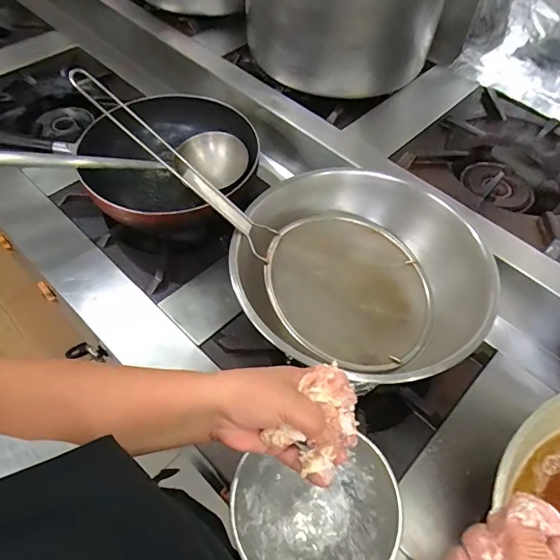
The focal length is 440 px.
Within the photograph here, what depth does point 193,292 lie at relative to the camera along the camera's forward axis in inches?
25.63

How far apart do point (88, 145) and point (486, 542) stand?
0.738m

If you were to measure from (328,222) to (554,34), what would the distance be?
51.7 cm

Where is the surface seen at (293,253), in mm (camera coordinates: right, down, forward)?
(18, -37, 609)

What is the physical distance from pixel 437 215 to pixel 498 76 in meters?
0.459

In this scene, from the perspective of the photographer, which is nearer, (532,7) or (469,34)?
(532,7)

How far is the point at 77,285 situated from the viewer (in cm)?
68.2

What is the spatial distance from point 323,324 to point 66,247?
449 millimetres

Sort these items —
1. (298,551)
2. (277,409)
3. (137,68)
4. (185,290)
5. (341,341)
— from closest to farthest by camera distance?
(277,409) < (298,551) < (341,341) < (185,290) < (137,68)

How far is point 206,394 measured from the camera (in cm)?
35.2

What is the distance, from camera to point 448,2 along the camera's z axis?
0.829m

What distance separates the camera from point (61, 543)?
19.5cm

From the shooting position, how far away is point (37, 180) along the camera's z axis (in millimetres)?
798

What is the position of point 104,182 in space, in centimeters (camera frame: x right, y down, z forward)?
(-27.4, -15.3, 68.3)

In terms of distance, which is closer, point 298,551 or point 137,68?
point 298,551

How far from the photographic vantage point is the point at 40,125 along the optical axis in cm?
91.6

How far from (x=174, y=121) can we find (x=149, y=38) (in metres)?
0.277

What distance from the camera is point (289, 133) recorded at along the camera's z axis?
2.715 ft

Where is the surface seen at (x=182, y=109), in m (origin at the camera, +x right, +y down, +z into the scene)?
(-0.171, -0.300, 0.768)

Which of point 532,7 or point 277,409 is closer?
point 277,409

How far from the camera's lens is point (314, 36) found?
71.9 cm

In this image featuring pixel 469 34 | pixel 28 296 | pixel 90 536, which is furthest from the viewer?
pixel 28 296

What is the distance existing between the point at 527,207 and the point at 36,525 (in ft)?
2.535
